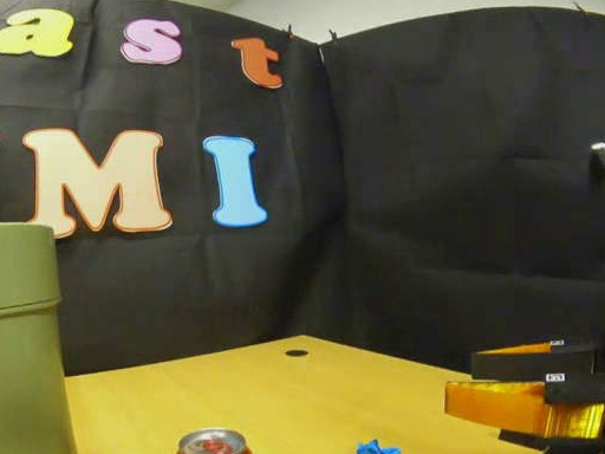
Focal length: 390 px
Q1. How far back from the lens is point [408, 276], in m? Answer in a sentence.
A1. From the viewpoint of this photo, point [408, 276] is 0.961 meters away.

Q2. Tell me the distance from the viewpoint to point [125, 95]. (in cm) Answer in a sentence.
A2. The estimated depth of point [125, 95] from the camera is 83.4 centimeters.

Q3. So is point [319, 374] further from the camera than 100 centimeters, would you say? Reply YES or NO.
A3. NO.

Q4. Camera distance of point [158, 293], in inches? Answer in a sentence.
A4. Point [158, 293] lies at roughly 30.9 inches from the camera.

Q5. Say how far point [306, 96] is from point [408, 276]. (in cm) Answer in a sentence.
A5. Measured in 3D, the distance from point [306, 96] to point [408, 276] is 69.1 centimeters.

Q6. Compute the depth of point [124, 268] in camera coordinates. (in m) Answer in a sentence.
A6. Point [124, 268] is at a depth of 0.745 meters.

